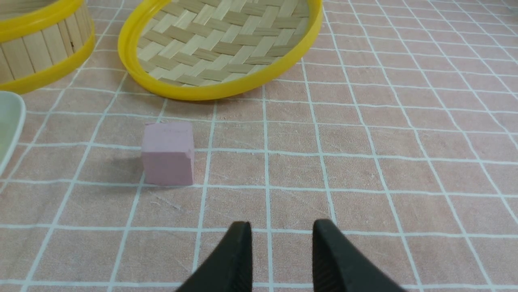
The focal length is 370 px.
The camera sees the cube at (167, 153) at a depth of 25.4 centimetres.
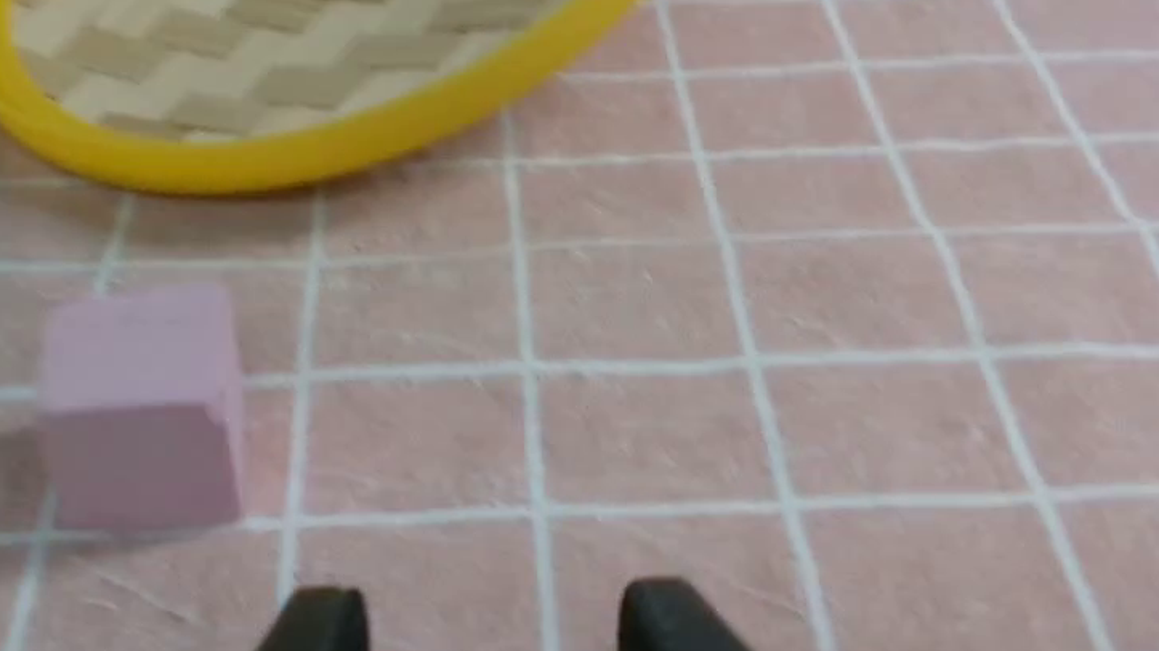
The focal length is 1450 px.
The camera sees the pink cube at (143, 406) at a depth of 25.5 centimetres.
